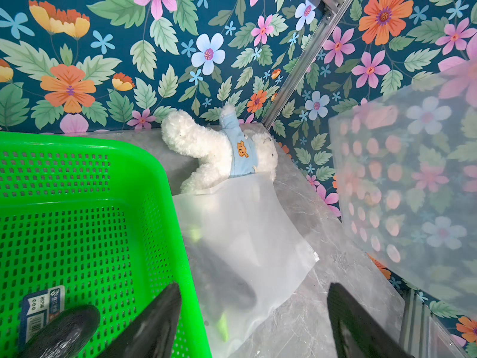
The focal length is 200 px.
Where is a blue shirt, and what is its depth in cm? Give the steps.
Location: (244, 158)
Edges: (233, 112), (245, 175)
Apparent span = √((245 - 233)² + (175 - 112)²) = 64 px
Actual span ≈ 14.3 cm
Distance from the camera = focal length · actual span / apparent span = 200 · 14.3 / 64 = 44.7 cm
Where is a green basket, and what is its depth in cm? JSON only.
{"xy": [80, 223], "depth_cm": 29.7}
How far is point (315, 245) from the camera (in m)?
0.528
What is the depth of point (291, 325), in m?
0.369
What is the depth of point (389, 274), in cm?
66.5
